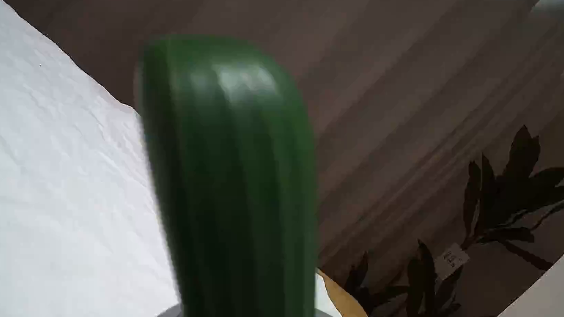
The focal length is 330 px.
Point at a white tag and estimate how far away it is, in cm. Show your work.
Pixel: (452, 257)
Edges: (436, 271), (463, 250)
Apparent size = sqrt((463 - 436)^2 + (271 - 250)^2) = 34 px
Physical size: about 12.2 cm
Depth = focal length * physical size / apparent size = 330 * 12.2 / 34 = 118.4 cm
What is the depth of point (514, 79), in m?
1.16
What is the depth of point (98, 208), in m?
0.22
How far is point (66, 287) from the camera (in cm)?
15.2
